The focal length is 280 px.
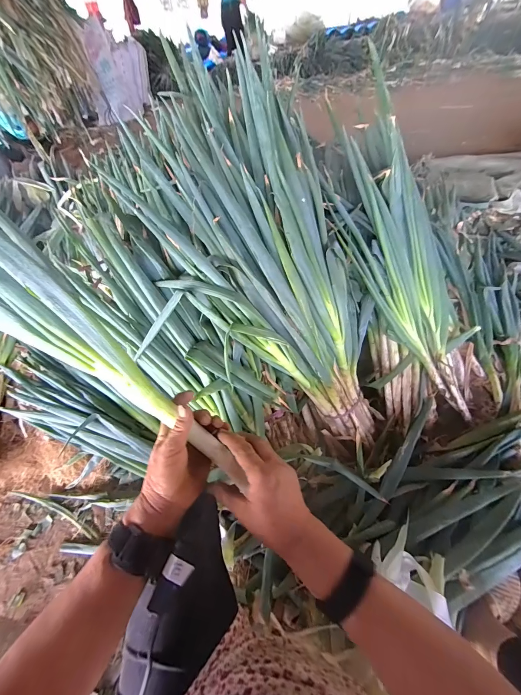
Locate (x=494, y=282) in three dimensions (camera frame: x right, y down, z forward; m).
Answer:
(0.916, -0.254, 1.099)

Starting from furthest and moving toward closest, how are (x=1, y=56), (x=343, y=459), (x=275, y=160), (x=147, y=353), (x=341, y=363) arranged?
(x=1, y=56) → (x=343, y=459) → (x=341, y=363) → (x=147, y=353) → (x=275, y=160)

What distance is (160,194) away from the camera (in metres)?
0.627

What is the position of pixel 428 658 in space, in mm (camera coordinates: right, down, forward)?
(131, 241, 218)

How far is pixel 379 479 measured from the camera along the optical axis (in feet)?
2.366

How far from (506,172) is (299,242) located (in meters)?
2.356

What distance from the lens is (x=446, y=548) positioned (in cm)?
63.1

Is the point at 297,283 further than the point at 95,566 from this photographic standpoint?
Yes

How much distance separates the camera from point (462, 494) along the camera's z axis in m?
0.729

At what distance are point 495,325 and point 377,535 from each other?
0.831 meters

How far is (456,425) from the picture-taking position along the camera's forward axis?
2.940 feet

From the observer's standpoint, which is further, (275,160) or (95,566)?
(275,160)

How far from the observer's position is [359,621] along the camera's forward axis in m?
0.250

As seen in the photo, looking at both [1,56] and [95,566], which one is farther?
[1,56]

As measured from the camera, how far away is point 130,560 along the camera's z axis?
0.282 metres

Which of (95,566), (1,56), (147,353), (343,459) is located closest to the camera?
(95,566)

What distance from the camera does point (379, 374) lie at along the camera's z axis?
928 millimetres

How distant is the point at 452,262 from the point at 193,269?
37.37 inches

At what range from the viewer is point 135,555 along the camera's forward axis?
0.937ft

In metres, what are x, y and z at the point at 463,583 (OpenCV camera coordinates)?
(0.417, 0.485, 0.576)

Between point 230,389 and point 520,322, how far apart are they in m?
1.092

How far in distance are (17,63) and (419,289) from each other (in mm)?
2722

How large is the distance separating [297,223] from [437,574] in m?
0.771
